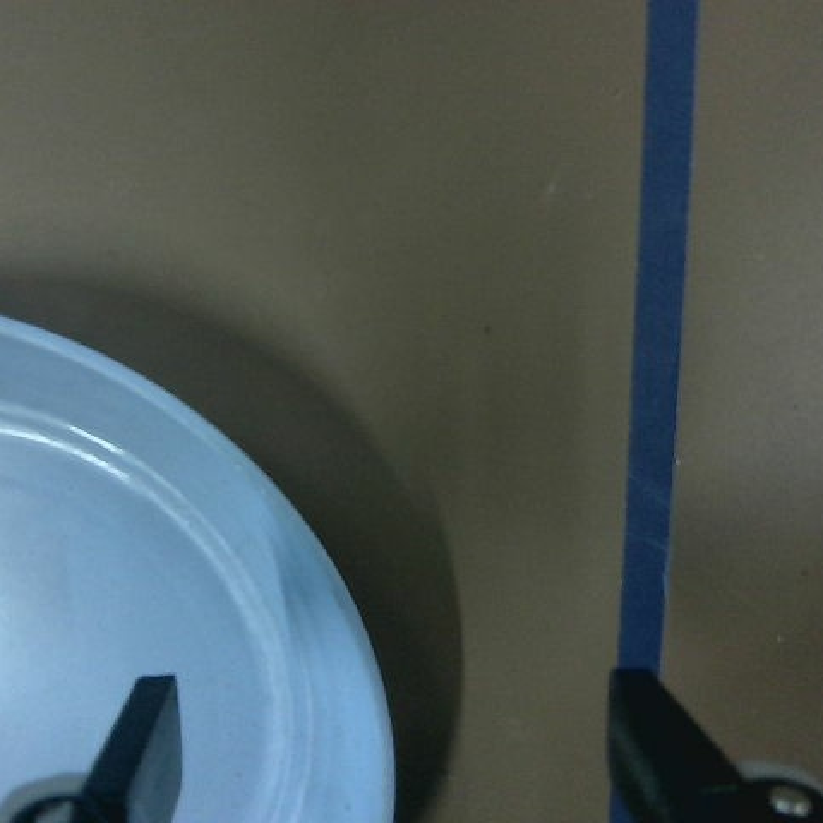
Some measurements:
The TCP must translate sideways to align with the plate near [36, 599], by 8 cm left.
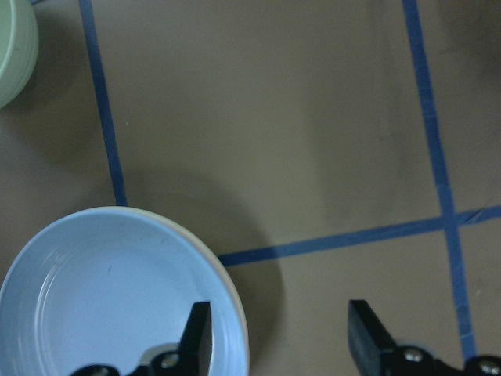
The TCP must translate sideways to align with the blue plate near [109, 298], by 13 cm left.
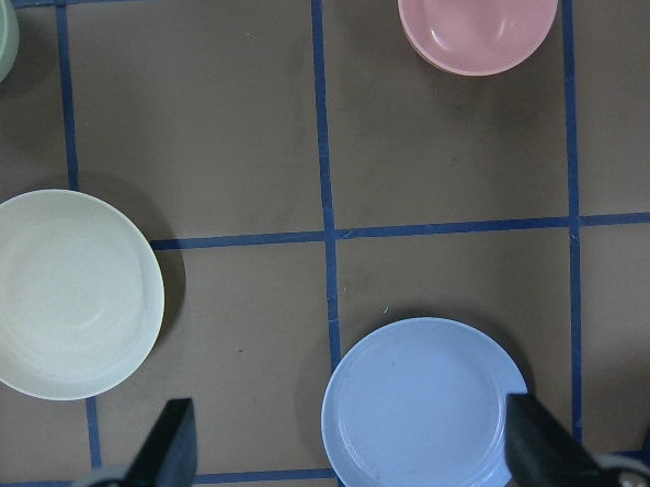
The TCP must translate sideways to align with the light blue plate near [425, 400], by 10 cm right.
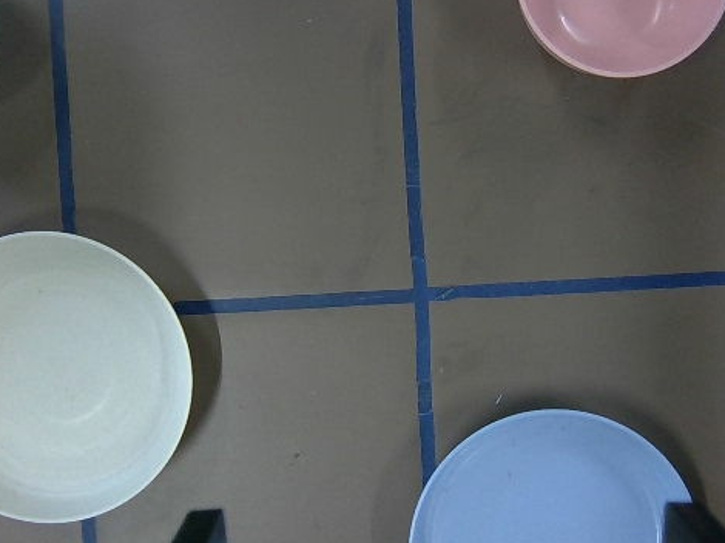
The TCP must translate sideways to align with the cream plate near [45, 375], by 26 cm left.
